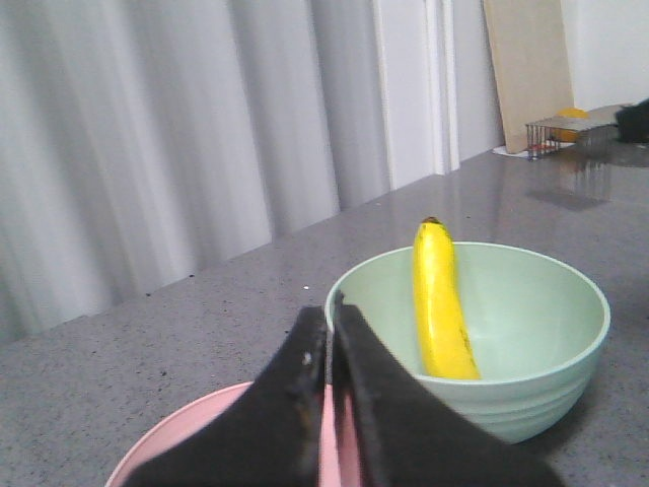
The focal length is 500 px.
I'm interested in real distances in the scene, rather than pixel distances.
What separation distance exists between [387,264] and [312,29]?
46.6 cm

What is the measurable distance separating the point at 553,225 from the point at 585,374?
44.0 centimetres

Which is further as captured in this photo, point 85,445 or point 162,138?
point 162,138

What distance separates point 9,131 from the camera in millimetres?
559

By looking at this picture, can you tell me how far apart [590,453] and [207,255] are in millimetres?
541

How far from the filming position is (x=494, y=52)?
3.217ft

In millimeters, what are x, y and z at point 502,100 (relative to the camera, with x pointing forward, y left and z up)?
(1013, -357, 246)

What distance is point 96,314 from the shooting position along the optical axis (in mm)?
646

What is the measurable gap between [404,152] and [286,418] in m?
0.901

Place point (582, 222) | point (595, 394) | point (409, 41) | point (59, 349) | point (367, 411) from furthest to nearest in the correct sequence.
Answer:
point (409, 41)
point (582, 222)
point (59, 349)
point (595, 394)
point (367, 411)

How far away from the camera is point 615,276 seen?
56.3 cm

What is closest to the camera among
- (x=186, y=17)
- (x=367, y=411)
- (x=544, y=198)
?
(x=367, y=411)

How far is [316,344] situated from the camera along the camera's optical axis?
92 millimetres

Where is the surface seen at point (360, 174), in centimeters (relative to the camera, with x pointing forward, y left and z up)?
(89.8, -6.4, 8.9)

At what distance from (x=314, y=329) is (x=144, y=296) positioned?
23.77 inches

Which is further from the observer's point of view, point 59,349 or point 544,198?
point 544,198

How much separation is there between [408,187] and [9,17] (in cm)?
65.6

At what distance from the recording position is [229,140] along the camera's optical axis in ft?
2.368

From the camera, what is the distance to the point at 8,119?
0.554m

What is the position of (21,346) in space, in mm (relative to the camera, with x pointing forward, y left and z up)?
(570, 342, -139)

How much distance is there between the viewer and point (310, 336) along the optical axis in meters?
0.095

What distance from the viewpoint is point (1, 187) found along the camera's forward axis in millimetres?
574

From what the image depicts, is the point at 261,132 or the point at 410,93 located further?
the point at 410,93
